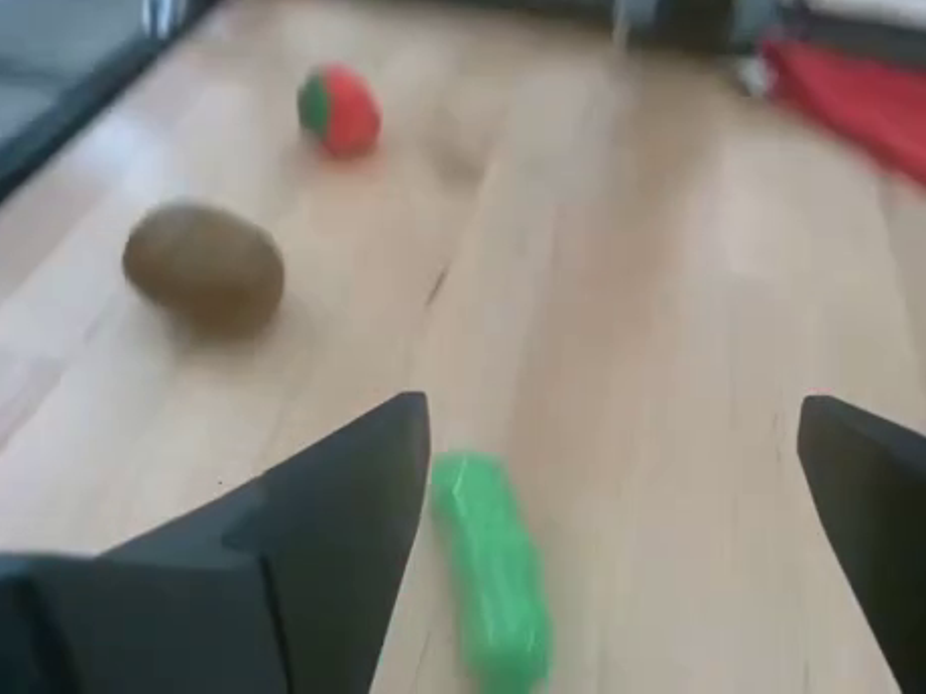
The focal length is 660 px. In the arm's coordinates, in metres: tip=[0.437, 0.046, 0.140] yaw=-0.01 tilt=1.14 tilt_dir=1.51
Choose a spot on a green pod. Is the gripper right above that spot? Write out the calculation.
Green pod: pixel (507, 630)
Going straight down, the gripper lands at: (534, 672)
Error right in the image ≈ -0.009 m
Error up in the image ≈ 0.011 m
Image right, in the arm's axes = (cos(yaw), sin(yaw)) = (cos(-0.01), sin(-0.01)) = (1.000, -0.010)
Image up, in the arm's axes = (-sin(yaw), cos(yaw)) = (0.010, 1.000)
Move = error right × image right + error up × image up = -0.009 × (1.000, -0.010) + 0.011 × (0.010, 1.000) = (-0.009, 0.011) m
Goal = tip + move = (0.437, 0.046) + (-0.009, 0.011) = (0.428, 0.057) m
Length of the move = √((-0.009)² + 0.011²) = 0.014 m
Lined up (within 0.02 m)? 0.014 < 0.02, so yes
